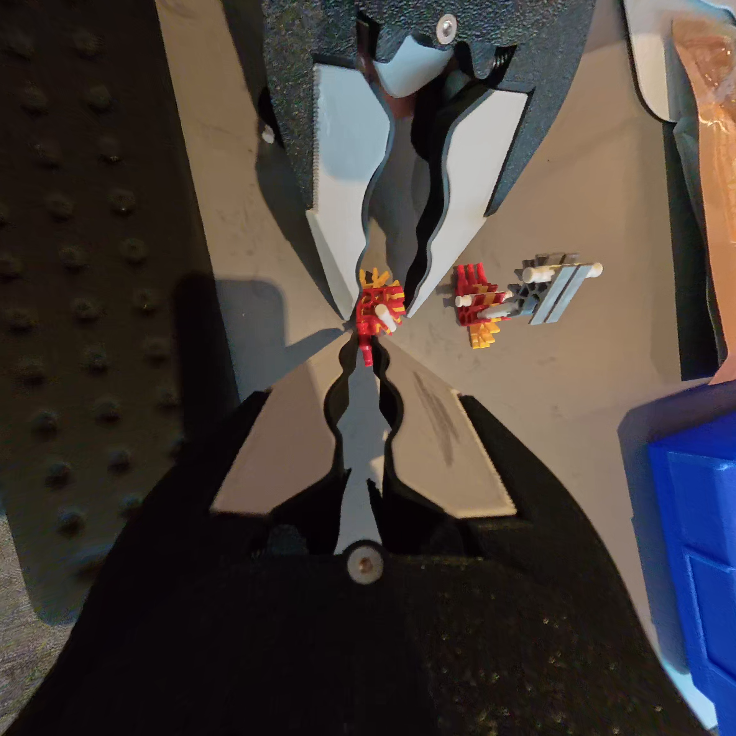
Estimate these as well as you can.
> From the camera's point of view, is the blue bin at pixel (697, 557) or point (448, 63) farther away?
blue bin at pixel (697, 557)
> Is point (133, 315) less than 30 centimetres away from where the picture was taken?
Yep.
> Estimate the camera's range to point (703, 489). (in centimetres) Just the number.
17.5
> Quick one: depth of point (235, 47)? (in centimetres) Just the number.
16.1
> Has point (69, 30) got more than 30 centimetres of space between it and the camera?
Nope.
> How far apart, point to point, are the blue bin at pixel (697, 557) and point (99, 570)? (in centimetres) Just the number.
31.7
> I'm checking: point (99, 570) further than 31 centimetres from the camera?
Nope.
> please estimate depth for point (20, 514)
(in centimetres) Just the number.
12.9
